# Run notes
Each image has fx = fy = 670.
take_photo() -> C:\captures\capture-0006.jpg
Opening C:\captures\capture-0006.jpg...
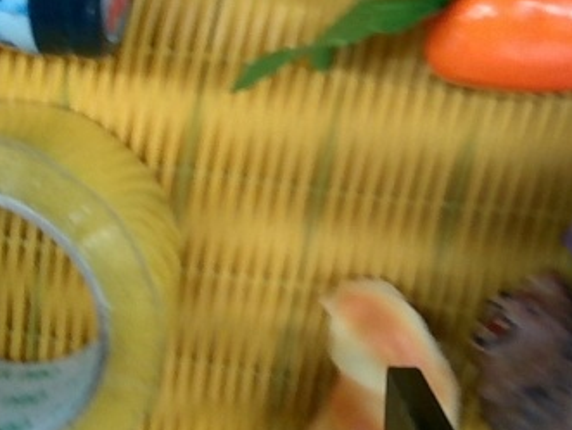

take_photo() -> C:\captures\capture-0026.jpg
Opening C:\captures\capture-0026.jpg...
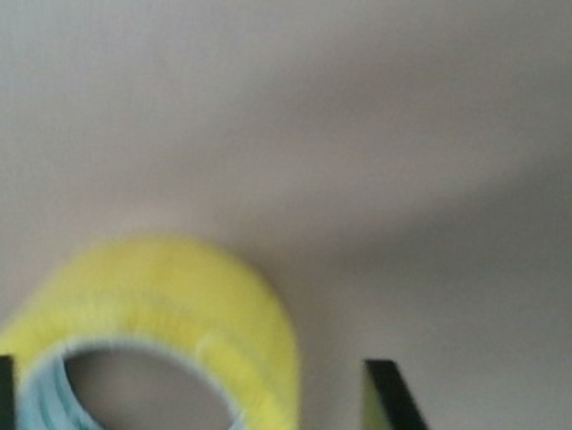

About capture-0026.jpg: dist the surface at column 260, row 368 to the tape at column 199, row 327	2 cm.
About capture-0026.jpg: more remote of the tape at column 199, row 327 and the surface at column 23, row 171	The surface at column 23, row 171.
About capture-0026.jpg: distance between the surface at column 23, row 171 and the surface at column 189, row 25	9 cm.
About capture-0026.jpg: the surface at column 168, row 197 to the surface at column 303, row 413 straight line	10 cm.
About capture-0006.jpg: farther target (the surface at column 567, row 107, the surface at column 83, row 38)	The surface at column 567, row 107.
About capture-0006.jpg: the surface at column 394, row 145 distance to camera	22 cm.
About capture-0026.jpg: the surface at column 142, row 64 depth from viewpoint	23 cm.
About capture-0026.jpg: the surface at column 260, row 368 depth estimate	20 cm.
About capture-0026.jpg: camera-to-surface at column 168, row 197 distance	25 cm.
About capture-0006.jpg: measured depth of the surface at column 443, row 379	22 cm.
